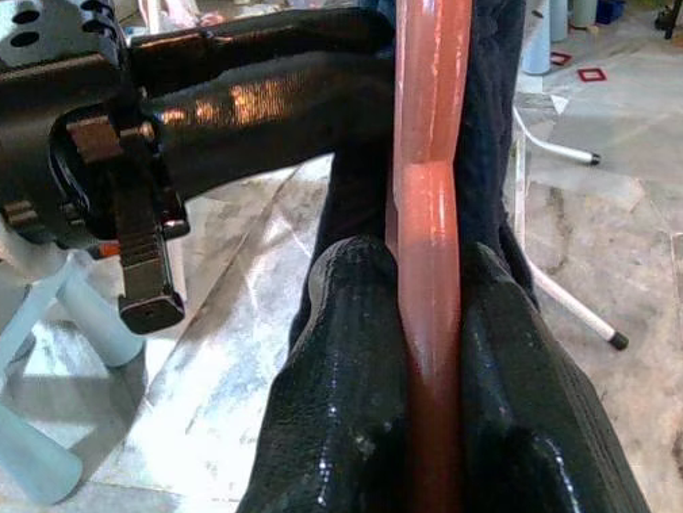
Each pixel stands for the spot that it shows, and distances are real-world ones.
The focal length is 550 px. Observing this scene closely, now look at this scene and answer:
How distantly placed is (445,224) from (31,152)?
3.43 inches

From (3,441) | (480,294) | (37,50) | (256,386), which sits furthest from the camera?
(256,386)

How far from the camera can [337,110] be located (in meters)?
0.120

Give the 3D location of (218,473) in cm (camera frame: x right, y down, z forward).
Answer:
(-20.5, 36.2, 93.7)

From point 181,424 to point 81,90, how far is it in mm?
988

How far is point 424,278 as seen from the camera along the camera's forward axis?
7.0 centimetres

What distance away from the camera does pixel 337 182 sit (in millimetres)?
123

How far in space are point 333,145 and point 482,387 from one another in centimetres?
7.8

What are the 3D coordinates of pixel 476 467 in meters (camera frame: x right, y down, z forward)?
(0.015, 0.023, 0.060)

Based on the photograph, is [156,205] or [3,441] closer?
[156,205]

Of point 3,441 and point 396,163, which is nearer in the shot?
point 396,163

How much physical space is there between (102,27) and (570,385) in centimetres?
12.0

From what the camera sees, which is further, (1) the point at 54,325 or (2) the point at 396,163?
(1) the point at 54,325

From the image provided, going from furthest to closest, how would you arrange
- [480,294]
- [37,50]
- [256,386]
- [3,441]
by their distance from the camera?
[256,386], [3,441], [37,50], [480,294]

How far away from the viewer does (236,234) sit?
1339 mm

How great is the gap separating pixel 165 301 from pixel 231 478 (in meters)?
0.901

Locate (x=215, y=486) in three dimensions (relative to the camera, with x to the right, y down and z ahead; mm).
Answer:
(-206, 378, 921)

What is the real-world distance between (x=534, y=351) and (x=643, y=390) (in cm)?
97.8

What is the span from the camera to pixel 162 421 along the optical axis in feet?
3.354

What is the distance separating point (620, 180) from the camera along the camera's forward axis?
124.1 cm

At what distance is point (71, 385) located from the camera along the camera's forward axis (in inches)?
43.43

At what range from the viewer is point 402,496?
6.4cm

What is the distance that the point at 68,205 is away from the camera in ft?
0.392
